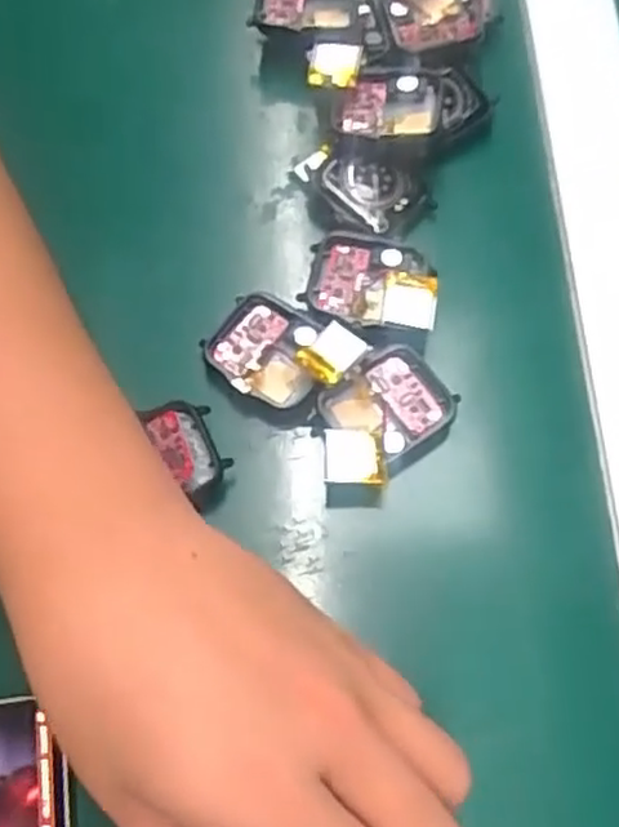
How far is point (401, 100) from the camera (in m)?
0.33
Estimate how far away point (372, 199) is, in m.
0.32
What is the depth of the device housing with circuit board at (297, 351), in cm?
30.4
